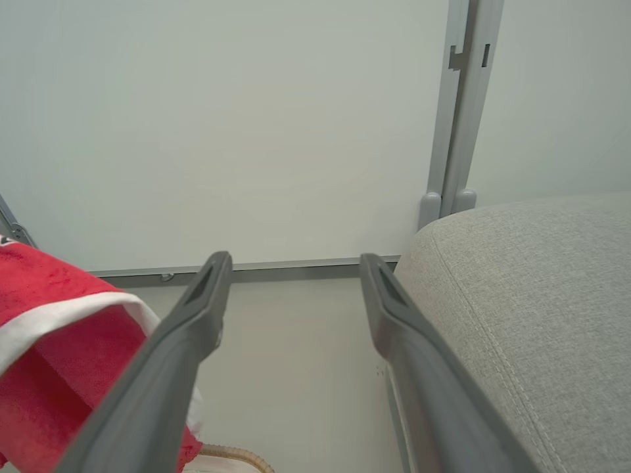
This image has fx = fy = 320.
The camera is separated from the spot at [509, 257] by 33.3 centimetres.
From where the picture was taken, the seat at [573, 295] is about 28.1 centimetres away.
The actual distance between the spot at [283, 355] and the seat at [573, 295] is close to 51.1 centimetres.
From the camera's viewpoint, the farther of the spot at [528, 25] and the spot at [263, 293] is the spot at [263, 293].
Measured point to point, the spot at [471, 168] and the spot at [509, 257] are 33.6 centimetres apart.
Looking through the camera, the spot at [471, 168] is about 62.0 centimetres away.
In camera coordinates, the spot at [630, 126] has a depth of 56.2 centimetres.
